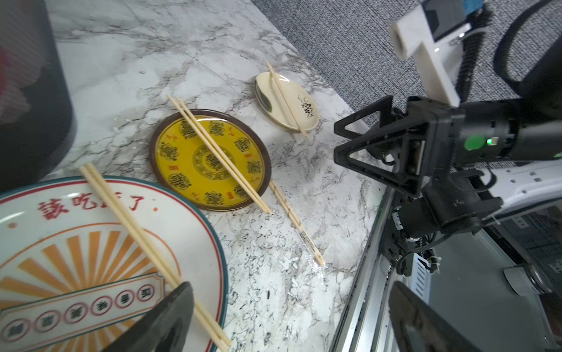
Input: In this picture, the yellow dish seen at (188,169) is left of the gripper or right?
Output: left
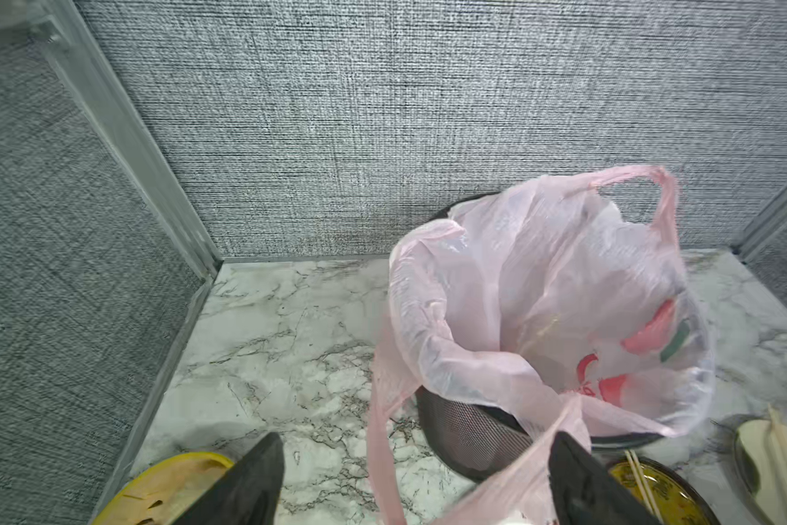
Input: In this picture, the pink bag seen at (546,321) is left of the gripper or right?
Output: right
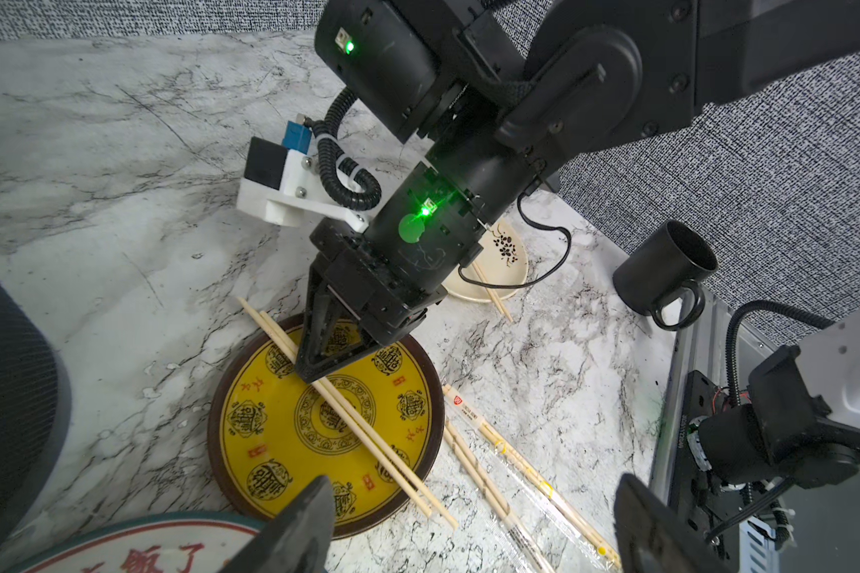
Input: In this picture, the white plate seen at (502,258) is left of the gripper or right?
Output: right
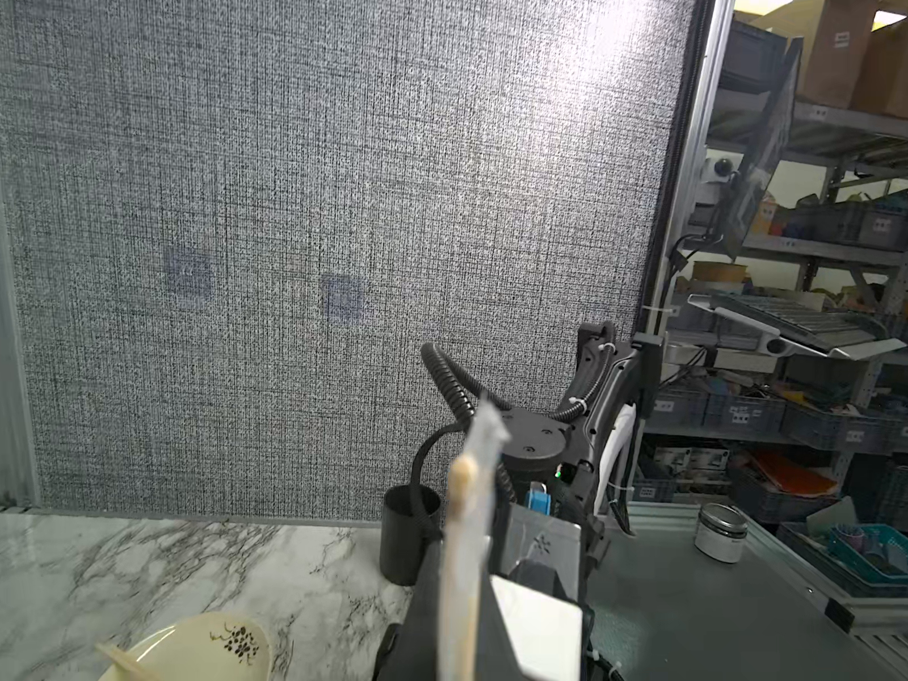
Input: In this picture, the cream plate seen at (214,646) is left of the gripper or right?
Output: left
